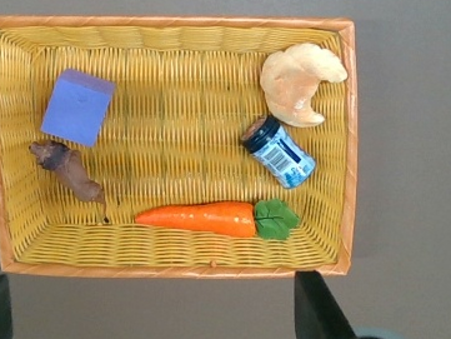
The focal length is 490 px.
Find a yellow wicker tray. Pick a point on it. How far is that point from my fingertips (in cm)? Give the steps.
Where the fingertips would meet: at (154, 279), depth ≈ 16.4 cm
Yellow wicker tray: at (185, 73), depth ≈ 57.0 cm
Ahead = object depth - fingertip depth = 57.0 - 16.4 = 40.6 cm
Right of the fingertips ≈ 1.0 cm
Down from the fingertips ≈ -9.5 cm
Distance = √(ahead² + right² + down²) = √(40.6² + 1.0² + (-9.5)²) = 41.7 cm
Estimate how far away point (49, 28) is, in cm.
50.6
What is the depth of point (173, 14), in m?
0.566
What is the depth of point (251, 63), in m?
0.567
